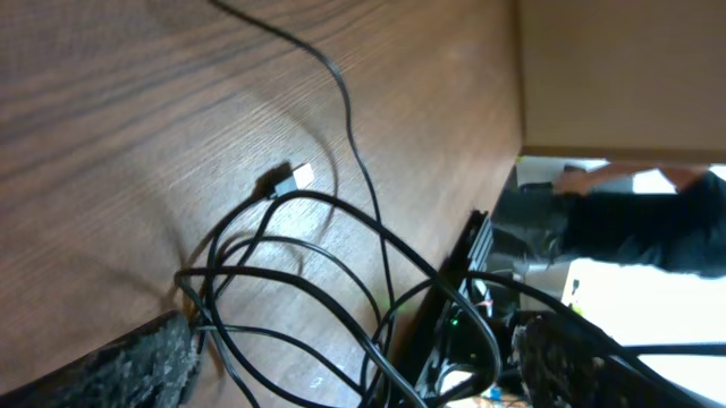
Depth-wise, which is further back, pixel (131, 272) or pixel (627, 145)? pixel (627, 145)
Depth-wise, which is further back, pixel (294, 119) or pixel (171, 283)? pixel (294, 119)
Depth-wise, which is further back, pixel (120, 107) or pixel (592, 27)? pixel (592, 27)
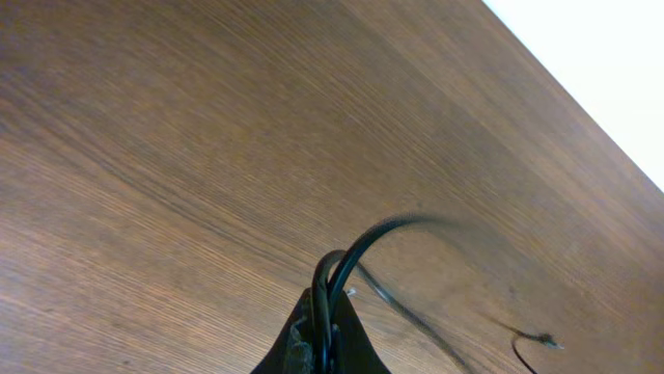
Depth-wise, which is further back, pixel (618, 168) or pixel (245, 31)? pixel (618, 168)
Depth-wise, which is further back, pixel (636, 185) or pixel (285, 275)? pixel (636, 185)
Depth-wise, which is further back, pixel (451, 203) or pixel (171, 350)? pixel (451, 203)
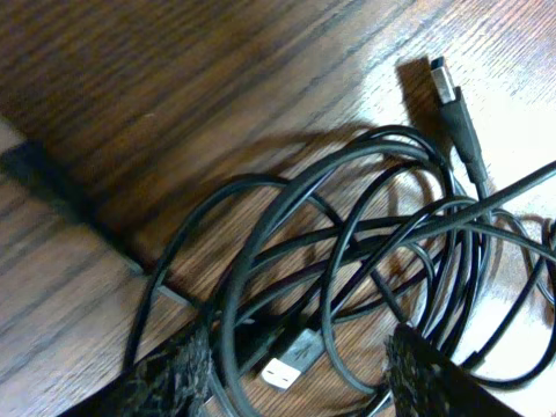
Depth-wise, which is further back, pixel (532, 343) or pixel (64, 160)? pixel (532, 343)
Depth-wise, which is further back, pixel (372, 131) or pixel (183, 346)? pixel (372, 131)
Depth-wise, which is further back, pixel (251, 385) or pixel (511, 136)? pixel (511, 136)
